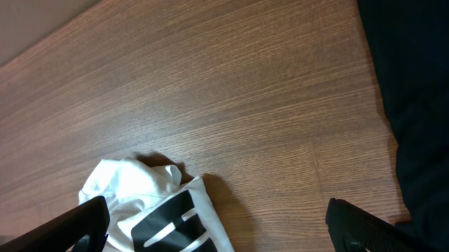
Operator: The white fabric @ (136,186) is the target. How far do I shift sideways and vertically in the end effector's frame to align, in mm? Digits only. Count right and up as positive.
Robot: [-112, -122]
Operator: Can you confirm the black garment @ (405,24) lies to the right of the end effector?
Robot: yes
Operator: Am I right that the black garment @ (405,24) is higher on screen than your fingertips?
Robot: yes
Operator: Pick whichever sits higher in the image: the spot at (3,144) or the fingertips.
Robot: the spot at (3,144)
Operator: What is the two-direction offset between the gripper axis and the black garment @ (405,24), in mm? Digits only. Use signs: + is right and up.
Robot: [171, 70]
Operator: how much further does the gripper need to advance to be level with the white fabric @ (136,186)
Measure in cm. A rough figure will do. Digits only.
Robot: 16
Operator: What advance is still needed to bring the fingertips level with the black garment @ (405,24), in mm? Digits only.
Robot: 161
